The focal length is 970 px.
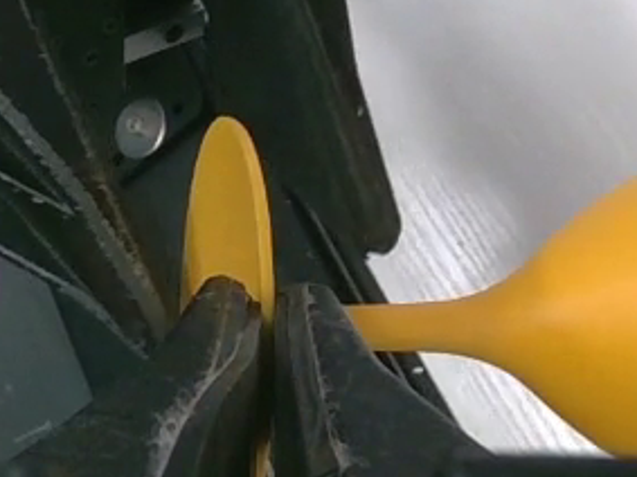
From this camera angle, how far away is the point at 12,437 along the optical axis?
479 millimetres

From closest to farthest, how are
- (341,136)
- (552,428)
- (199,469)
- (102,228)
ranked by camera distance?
(199,469)
(102,228)
(341,136)
(552,428)

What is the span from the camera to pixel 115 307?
0.196m

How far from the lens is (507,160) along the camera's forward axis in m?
0.375

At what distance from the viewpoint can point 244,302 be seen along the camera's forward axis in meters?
0.137

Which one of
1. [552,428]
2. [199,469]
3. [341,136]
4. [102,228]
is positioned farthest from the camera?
[552,428]

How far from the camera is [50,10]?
0.217m

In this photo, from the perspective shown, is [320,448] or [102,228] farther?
[102,228]

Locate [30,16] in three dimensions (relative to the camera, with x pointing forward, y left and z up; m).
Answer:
(0.180, 0.055, 0.042)

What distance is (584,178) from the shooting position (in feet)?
1.178

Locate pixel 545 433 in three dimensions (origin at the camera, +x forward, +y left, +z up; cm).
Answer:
(35.3, -8.1, -6.9)

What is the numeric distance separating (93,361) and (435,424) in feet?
1.270

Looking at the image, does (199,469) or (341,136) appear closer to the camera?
(199,469)

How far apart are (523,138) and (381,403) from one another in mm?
290

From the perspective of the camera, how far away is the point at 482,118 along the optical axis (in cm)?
38.2

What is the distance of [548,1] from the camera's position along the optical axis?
0.376 meters

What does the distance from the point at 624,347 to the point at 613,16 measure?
21.9 centimetres

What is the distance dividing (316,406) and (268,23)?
0.451 feet

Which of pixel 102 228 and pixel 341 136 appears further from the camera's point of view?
pixel 341 136

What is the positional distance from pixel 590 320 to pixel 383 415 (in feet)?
0.310

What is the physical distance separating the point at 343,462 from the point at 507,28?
32.5cm

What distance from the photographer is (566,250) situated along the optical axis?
18.4cm

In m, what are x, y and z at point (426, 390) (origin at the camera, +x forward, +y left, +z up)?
(0.372, -0.041, -0.057)
